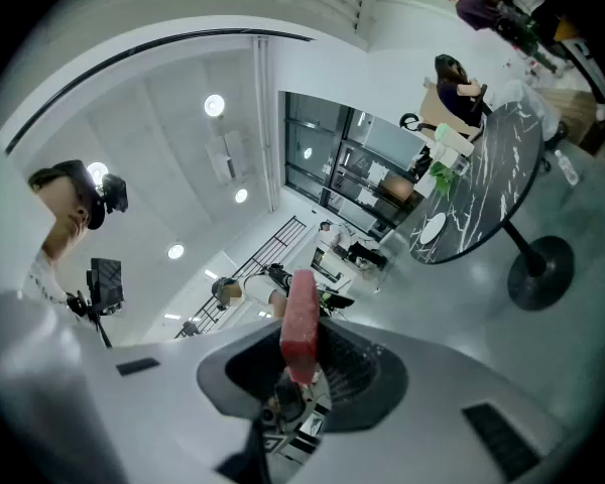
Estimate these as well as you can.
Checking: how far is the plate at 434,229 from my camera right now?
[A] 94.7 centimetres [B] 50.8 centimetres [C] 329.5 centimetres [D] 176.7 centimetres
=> B
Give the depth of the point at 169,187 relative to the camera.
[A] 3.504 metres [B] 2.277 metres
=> A
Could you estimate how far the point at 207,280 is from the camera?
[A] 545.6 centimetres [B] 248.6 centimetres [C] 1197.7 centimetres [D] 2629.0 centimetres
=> A
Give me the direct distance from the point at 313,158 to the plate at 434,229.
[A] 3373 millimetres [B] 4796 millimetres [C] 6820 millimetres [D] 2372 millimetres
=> B
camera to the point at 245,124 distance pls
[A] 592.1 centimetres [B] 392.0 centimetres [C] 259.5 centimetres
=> B
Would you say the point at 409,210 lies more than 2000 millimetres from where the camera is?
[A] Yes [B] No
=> A
